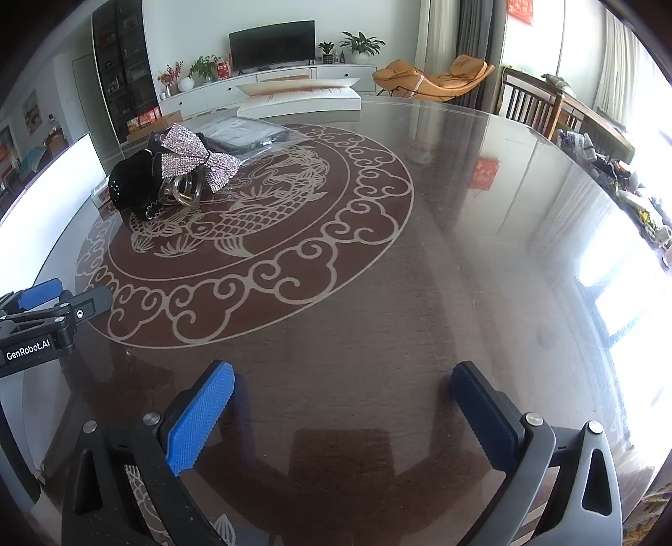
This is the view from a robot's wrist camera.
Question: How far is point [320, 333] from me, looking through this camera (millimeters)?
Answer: Close to 129 millimeters.

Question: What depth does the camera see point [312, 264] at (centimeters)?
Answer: Around 15.5 centimeters.

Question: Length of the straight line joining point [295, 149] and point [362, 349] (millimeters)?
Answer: Close to 236 millimeters.

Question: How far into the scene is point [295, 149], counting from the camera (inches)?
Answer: The camera is 10.1 inches from point [295, 149].

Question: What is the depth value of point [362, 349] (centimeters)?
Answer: Roughly 12.4 centimeters.

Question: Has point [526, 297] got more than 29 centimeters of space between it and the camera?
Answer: No.

